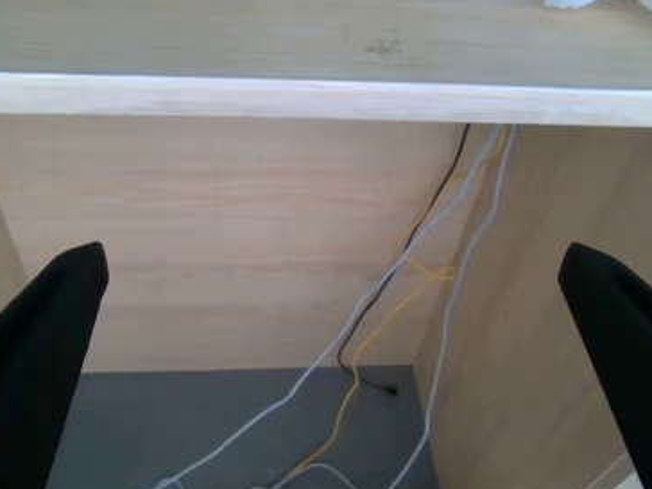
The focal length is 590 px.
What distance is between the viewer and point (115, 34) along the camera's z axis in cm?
24.9

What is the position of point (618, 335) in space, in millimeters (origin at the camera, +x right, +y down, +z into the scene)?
(54, 17, 111)

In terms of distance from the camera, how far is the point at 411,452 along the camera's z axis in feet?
3.685

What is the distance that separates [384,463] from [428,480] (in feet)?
0.294

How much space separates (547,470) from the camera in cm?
73.7

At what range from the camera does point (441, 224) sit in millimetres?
967

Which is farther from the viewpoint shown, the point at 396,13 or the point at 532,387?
the point at 532,387

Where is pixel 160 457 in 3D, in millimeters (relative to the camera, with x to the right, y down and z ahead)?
(-311, 401, 1057)

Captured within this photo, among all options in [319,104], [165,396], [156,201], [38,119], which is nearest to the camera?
[319,104]

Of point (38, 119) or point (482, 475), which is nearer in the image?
point (38, 119)

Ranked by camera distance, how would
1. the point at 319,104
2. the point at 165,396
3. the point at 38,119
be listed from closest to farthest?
the point at 319,104 → the point at 38,119 → the point at 165,396

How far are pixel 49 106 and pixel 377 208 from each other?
2.409ft

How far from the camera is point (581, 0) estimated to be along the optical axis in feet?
1.009

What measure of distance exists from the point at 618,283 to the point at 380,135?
2.428ft

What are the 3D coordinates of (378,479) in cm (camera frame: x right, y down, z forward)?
(9.9, 44.4, 108.2)

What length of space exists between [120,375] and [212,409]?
202 mm

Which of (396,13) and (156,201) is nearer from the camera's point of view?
(396,13)

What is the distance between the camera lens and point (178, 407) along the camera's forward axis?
1.125 metres

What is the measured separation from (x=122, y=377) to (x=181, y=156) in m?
0.548

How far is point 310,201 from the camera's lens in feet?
2.988

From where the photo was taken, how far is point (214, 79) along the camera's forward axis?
22.8 cm

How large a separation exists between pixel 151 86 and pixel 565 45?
187mm

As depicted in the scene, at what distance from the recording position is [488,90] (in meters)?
0.246
